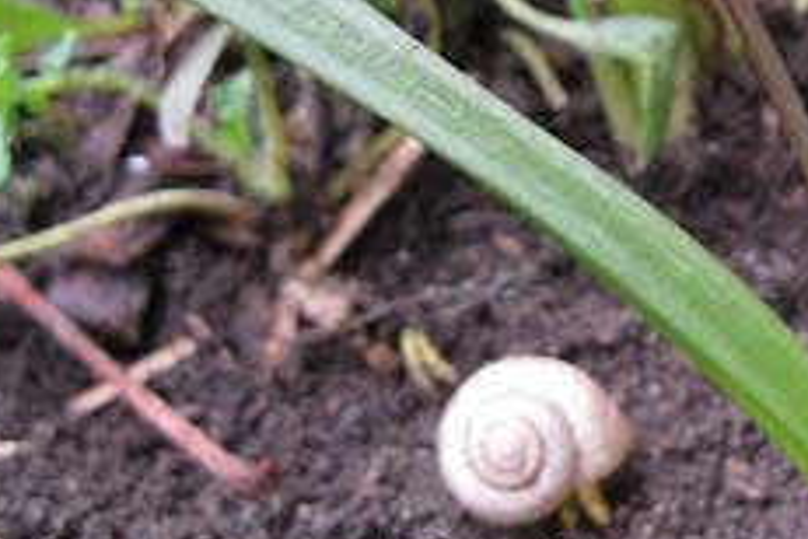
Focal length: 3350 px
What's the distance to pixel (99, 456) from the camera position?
Roughly 36.0 cm

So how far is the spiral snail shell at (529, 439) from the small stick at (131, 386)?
Roughly 5.8 cm

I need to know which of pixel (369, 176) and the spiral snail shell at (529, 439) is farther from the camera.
Pixel (369, 176)

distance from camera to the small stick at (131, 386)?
Roughly 36.9 cm

